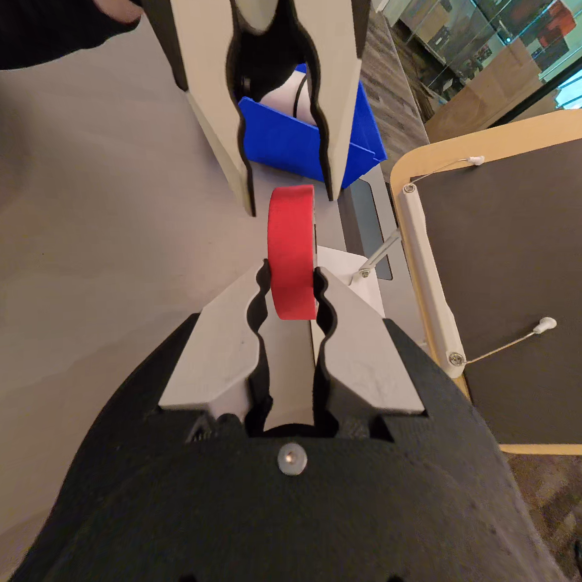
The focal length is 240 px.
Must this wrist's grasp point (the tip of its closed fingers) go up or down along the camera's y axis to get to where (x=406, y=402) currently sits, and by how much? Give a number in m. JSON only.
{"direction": "down", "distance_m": 0.044}

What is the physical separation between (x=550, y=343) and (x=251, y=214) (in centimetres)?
27.7

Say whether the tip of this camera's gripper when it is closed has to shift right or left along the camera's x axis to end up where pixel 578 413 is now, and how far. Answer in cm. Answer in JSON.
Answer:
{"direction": "right", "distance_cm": 23.1}

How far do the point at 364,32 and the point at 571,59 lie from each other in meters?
6.107

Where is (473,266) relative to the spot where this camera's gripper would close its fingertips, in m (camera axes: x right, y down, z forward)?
(0.187, -0.010, 0.098)

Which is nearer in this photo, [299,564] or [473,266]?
[299,564]

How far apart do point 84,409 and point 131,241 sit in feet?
0.571

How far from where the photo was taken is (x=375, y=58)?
2979mm

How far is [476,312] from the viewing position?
23.6cm

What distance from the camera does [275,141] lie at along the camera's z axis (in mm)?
383

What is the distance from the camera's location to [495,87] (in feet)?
7.841

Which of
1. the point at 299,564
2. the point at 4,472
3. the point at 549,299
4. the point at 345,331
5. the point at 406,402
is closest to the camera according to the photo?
the point at 299,564

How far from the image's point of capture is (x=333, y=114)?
0.407ft

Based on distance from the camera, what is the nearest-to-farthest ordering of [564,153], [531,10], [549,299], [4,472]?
[4,472] → [549,299] → [564,153] → [531,10]

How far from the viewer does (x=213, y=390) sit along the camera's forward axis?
67 mm

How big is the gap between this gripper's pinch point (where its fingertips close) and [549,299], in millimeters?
251

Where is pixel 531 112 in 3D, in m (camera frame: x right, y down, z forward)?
(2.459, -1.828, 2.493)

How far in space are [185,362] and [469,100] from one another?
3.756 metres

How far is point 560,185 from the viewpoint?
25.5cm

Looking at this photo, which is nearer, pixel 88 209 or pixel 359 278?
pixel 88 209

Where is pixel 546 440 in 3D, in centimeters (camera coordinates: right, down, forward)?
(20.6, 12.1, 19.7)

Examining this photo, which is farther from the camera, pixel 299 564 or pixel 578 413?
pixel 578 413

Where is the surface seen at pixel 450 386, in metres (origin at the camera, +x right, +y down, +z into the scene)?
(0.045, 0.027, 0.068)

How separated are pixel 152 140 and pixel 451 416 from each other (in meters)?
0.431

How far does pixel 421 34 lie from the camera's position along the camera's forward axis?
145.28 inches

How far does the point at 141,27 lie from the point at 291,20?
0.479 m

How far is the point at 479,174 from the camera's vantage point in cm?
28.2
